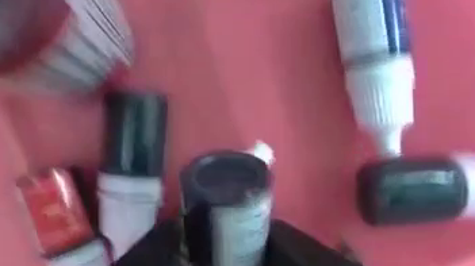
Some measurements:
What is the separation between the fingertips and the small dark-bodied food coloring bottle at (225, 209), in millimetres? about 26 mm
